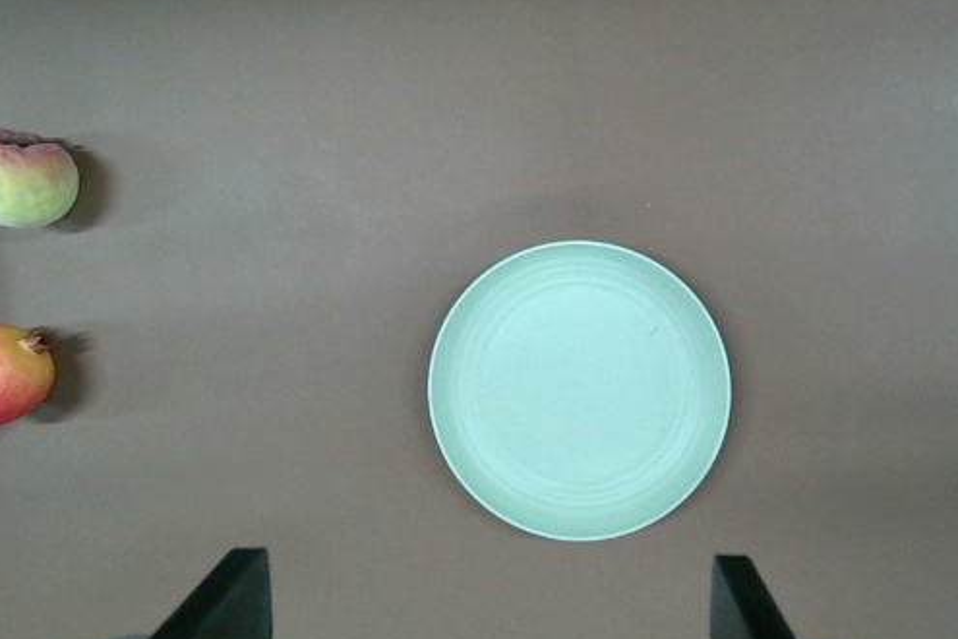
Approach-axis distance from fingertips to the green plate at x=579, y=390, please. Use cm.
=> 41.0
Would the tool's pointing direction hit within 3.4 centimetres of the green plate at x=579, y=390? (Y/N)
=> N
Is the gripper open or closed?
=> Open
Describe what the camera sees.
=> A round, pale mint-green plate sits empty on a plain grey-brown surface. Two fruits are partly cut off at the left edge: a green and pink one that looks like a peach, and below it a red and yellow one that looks like a pomegranate. Two dark gripper fingers show at the bottom of the view.
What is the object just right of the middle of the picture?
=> A round plate
